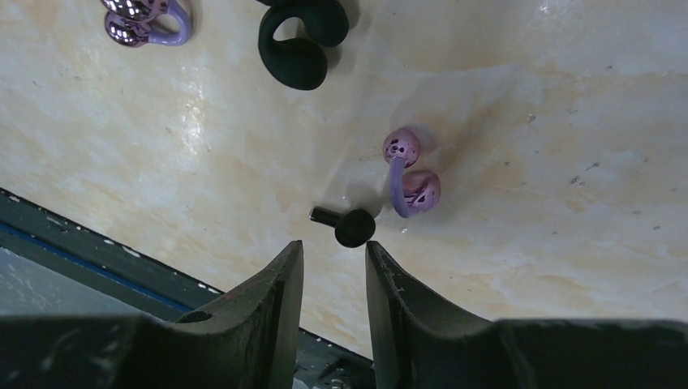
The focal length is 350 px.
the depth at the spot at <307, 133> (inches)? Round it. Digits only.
5
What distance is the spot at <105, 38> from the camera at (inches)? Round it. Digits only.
5
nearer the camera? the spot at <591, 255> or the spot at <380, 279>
spot at <380, 279>
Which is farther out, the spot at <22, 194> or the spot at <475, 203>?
spot at <22, 194>
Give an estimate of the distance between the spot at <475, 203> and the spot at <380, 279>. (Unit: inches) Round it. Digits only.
2
